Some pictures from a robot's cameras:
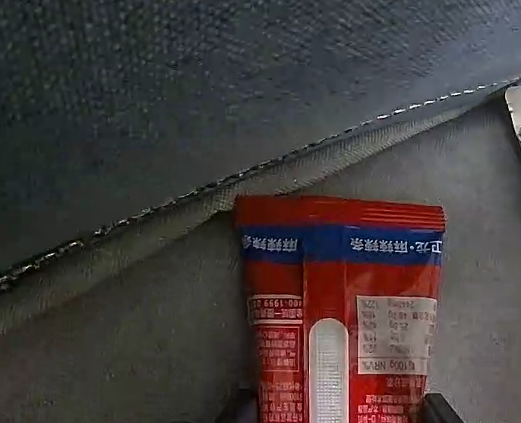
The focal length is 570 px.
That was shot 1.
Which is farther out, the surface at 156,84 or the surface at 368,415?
the surface at 368,415
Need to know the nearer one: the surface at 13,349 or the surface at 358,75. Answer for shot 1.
the surface at 358,75
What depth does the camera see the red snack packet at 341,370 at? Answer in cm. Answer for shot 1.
~14 centimeters
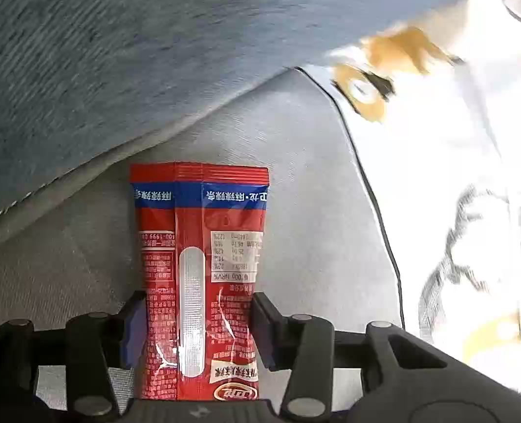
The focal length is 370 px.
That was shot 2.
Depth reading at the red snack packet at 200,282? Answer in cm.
~14 centimeters
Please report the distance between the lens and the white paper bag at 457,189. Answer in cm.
~38 centimeters
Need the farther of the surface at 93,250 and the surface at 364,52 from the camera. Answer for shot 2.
the surface at 364,52
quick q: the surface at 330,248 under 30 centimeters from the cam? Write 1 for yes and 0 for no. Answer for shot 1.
1
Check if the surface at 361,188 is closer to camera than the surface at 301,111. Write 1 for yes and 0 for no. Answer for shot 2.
0
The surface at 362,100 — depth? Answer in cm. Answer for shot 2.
~29 centimeters
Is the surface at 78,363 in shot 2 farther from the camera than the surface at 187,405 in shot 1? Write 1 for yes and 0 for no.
0
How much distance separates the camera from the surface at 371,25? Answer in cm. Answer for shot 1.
~7 centimeters
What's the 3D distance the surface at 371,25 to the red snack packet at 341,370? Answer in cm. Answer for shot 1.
~9 centimeters
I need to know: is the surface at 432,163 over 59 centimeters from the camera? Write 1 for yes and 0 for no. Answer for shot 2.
0
